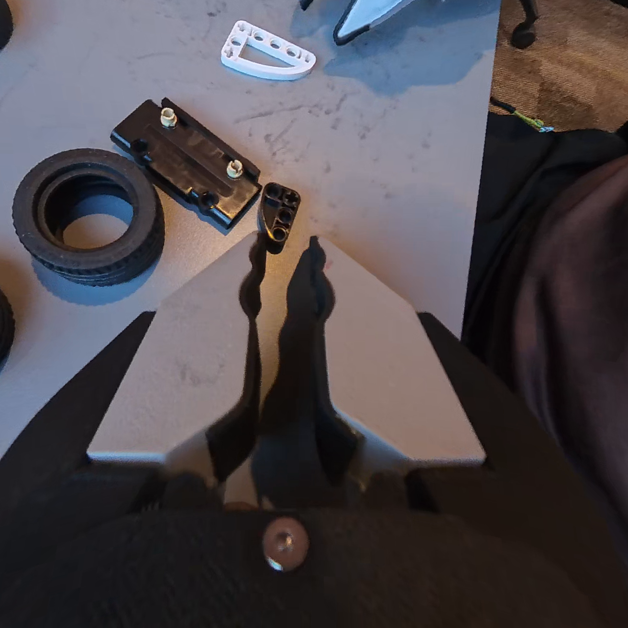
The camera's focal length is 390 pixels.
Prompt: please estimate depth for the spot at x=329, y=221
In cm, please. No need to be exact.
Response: 16

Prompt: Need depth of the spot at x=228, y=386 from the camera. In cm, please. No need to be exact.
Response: 8

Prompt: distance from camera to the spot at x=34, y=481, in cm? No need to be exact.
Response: 6

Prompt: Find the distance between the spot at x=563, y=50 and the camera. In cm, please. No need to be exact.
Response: 124

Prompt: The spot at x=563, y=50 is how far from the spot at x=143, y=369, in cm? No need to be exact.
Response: 169

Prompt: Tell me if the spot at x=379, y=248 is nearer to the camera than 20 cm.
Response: Yes

